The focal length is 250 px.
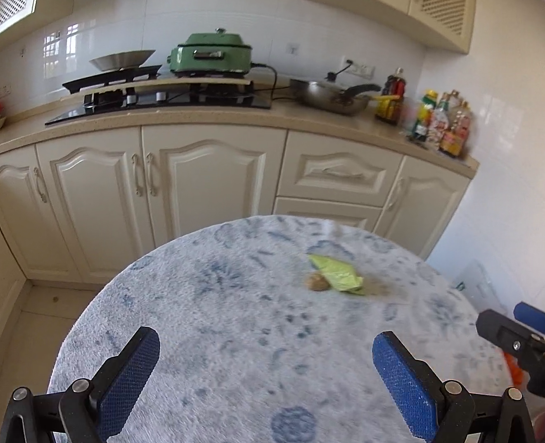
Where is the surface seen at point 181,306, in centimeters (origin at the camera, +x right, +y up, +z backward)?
(-9.2, -8.4, -24.0)

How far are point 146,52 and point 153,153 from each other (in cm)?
41.8

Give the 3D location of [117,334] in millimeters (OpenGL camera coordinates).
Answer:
(-150, -103, -197)

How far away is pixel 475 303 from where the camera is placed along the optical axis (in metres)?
0.665

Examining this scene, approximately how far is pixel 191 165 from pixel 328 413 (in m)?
0.664

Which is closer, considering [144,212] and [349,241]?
[349,241]

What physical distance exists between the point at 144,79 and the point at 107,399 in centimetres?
83.2

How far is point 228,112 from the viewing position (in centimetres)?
61.6

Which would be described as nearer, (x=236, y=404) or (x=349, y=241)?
(x=236, y=404)

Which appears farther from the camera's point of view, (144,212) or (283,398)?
(144,212)

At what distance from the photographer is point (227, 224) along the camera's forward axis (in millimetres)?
360

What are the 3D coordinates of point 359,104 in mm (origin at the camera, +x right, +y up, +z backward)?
(306, 421, -812)

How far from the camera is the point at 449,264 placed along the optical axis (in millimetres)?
937

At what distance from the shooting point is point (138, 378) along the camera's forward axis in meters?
0.074

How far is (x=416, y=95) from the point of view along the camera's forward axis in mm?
1129

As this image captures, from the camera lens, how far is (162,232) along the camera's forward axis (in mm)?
803

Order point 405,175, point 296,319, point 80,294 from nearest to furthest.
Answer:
point 296,319
point 405,175
point 80,294

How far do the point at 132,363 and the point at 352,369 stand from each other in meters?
0.208

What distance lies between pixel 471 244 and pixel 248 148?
929mm

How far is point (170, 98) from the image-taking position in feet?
2.318

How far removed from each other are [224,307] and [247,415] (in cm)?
11.2

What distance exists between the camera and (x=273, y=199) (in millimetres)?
793

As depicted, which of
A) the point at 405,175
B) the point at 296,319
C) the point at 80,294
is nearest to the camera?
the point at 296,319
